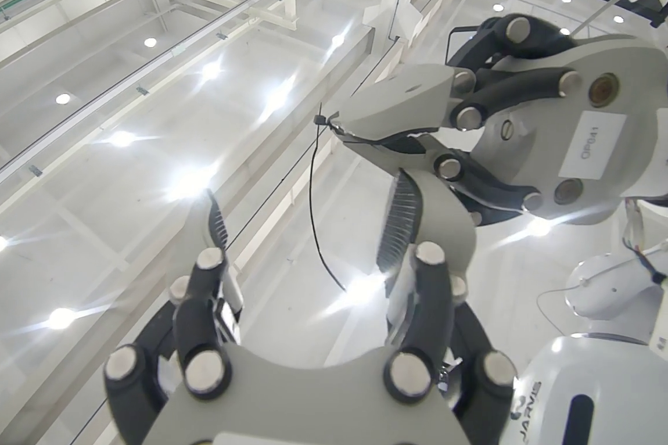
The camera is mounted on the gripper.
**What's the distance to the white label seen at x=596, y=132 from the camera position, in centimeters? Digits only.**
10.0

